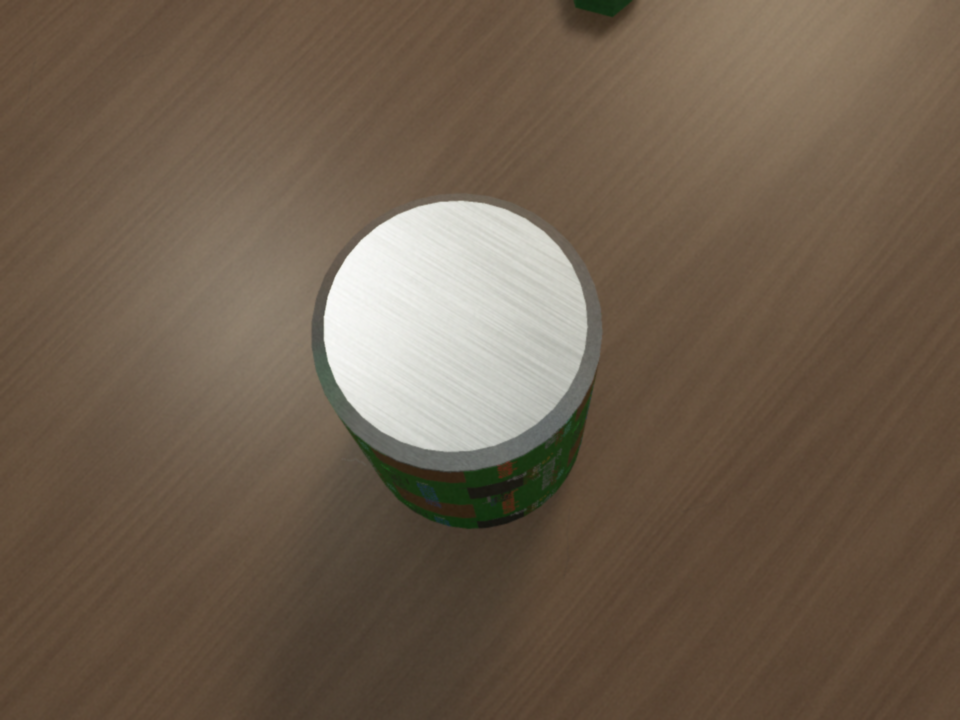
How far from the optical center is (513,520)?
373 millimetres

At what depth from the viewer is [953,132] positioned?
41.3cm

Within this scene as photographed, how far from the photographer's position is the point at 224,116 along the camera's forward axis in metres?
0.426

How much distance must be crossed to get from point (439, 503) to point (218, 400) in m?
0.107

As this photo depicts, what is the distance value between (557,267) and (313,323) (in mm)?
64

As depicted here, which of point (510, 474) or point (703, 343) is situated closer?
point (510, 474)

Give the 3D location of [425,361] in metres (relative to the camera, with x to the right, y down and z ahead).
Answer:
(-0.014, 0.000, 0.281)

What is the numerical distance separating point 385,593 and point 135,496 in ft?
0.303

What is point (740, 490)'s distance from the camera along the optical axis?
1.244 feet

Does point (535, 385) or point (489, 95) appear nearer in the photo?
point (535, 385)

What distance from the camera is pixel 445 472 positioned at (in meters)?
0.279

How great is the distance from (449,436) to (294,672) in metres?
0.135

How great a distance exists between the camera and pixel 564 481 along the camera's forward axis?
1.255 ft

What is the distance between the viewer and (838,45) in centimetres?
42.5

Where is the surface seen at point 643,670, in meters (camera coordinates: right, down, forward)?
(0.052, 0.100, 0.364)

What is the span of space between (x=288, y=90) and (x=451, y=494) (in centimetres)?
19.3

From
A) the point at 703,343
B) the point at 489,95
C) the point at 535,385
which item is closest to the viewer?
the point at 535,385

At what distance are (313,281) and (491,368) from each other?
144 mm

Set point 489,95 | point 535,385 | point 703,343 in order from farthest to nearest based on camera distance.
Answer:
1. point 489,95
2. point 703,343
3. point 535,385

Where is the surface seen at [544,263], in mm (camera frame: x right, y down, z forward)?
(16, -24, 287)

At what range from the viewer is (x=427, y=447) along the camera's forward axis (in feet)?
0.903

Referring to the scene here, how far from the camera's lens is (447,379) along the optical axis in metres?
0.280
